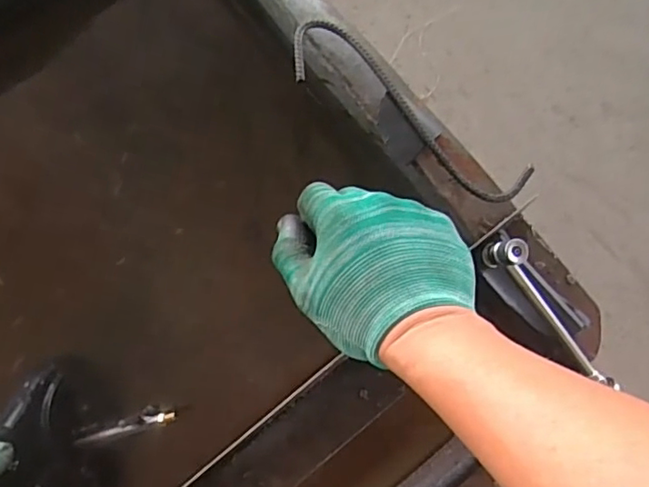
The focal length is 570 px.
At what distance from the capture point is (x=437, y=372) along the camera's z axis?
0.943 ft

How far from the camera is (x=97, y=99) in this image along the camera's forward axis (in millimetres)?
598

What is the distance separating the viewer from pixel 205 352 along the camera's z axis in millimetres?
613

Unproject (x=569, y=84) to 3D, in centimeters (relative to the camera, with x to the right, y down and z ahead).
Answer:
(58.6, -37.9, 135.8)

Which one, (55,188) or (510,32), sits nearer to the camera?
(55,188)

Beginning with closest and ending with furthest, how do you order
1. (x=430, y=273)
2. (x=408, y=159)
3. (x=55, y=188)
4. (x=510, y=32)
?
(x=430, y=273), (x=408, y=159), (x=55, y=188), (x=510, y=32)

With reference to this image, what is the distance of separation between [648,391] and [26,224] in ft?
3.999

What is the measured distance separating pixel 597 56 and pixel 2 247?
1.315 metres

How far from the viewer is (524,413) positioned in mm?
247

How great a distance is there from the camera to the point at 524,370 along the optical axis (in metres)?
0.268

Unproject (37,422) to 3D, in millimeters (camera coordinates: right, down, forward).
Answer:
(-226, 141, 448)

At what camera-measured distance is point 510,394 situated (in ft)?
0.843

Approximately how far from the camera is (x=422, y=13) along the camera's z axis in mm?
1307

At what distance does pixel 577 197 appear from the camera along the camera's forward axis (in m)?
1.312

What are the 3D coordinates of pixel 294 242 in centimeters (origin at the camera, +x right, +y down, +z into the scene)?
(-1.9, -0.1, 37.3)

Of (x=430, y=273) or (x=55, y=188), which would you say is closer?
(x=430, y=273)

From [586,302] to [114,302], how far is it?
45.4cm

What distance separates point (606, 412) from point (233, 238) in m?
0.457

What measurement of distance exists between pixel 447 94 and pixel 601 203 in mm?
434

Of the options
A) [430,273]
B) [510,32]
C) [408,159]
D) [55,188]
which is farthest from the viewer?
[510,32]

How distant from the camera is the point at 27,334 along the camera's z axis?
565 millimetres

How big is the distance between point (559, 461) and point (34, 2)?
59.0cm

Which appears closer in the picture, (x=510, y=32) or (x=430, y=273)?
(x=430, y=273)
